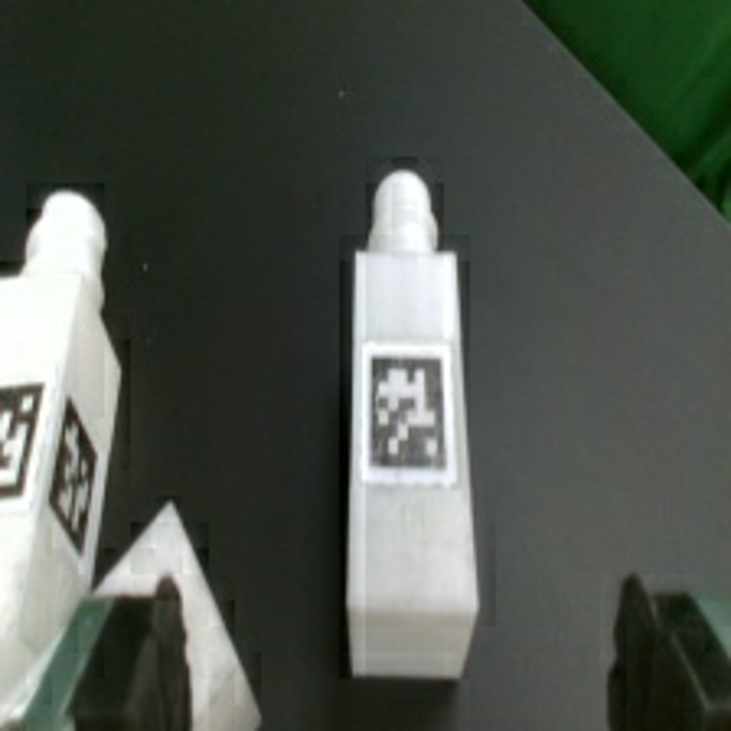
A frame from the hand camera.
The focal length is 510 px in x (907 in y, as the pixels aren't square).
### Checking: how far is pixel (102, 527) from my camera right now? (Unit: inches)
roughly 6.3 inches

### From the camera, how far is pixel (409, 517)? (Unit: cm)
roughly 12.7 centimetres

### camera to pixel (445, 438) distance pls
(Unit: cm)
roughly 13.5 centimetres

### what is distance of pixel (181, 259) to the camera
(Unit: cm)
roughly 19.6 centimetres

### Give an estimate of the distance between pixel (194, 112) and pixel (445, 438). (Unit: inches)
roughly 5.9 inches

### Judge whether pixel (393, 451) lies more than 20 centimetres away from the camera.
no

